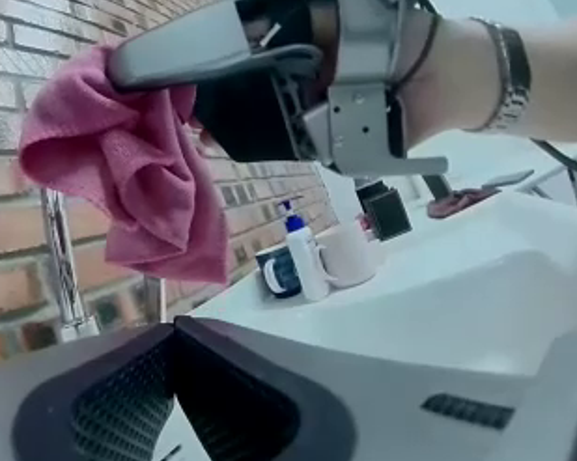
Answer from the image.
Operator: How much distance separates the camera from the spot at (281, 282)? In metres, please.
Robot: The depth is 0.522 metres.
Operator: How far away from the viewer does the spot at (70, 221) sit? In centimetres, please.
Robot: The spot at (70, 221) sits about 26.2 centimetres away.
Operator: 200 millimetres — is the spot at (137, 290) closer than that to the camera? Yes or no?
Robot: No.
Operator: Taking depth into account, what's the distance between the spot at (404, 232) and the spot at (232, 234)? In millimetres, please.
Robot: The distance is about 482 millimetres.
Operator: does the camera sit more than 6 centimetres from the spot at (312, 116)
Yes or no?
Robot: Yes.
